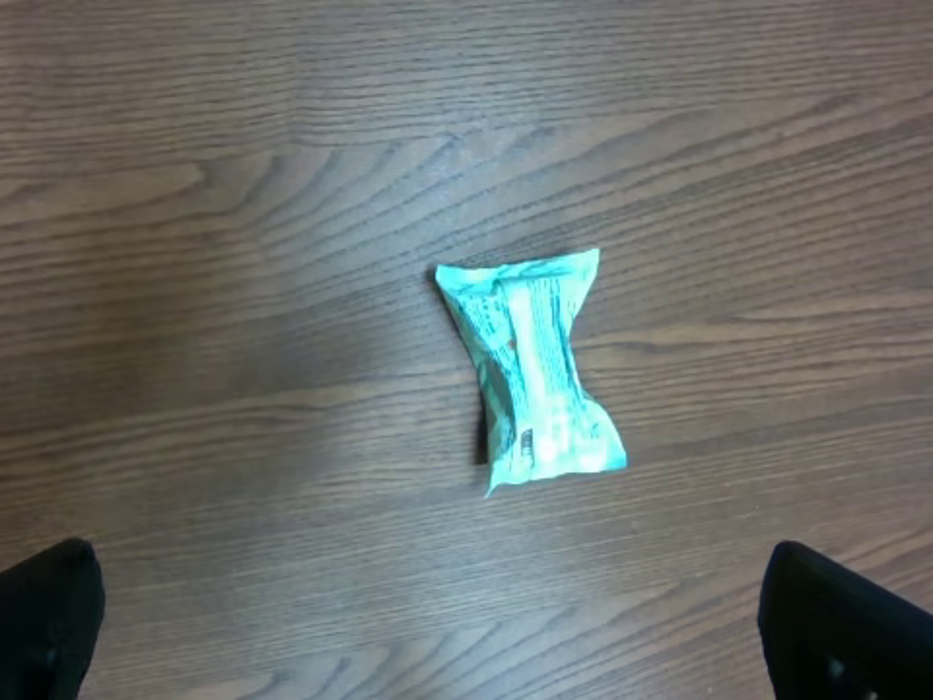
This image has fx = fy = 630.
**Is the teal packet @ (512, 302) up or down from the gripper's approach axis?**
Down.

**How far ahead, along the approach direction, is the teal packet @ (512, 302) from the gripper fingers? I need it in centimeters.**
24.3 centimeters.

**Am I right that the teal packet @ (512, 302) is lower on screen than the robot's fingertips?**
No.

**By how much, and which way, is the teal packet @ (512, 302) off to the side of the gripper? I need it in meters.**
Right: 0.048 meters.

